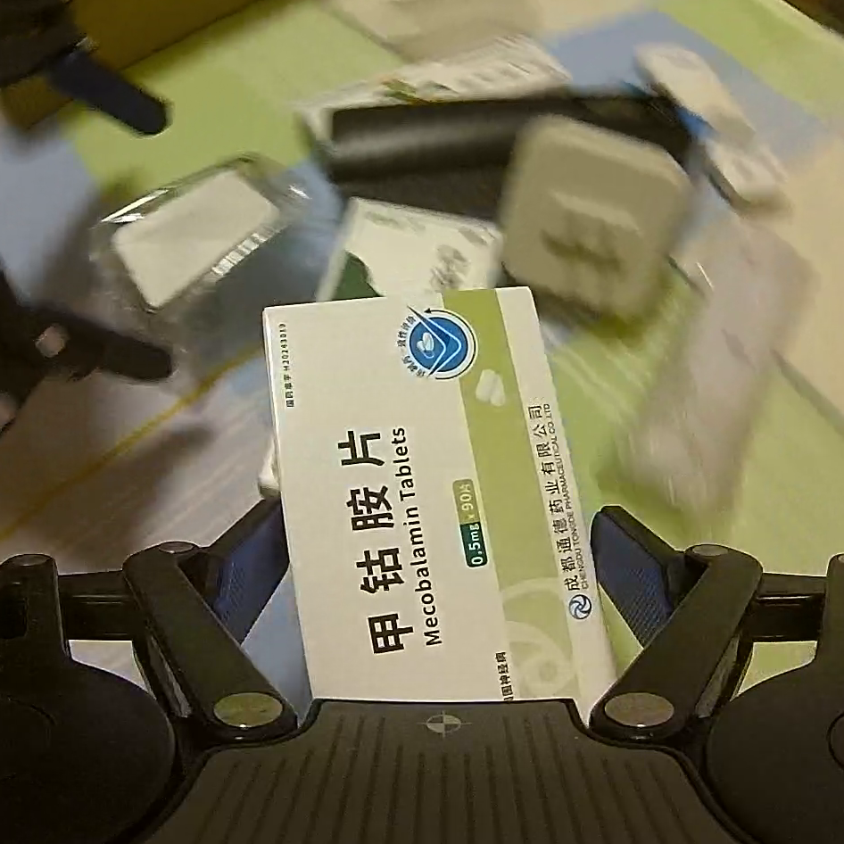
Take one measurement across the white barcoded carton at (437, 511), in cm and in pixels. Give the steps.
True span ≈ 5.9 cm
Edges: (288, 534), (576, 490)
Span in pixels = sqrt((576 - 288)^2 + (534 - 490)^2) = 291 px
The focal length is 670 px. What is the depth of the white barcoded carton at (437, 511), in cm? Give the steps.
Depth = focal length * true span / span in pixels = 670 * 5.9 / 291 = 13.6 cm
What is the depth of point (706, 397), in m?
0.224
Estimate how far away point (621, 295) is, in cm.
23.6
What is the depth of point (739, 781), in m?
0.045
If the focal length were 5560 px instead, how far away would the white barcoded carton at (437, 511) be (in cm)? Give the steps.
Depth = focal length * true span / span in pixels = 5560 * 5.9 / 291 = 112.7 cm
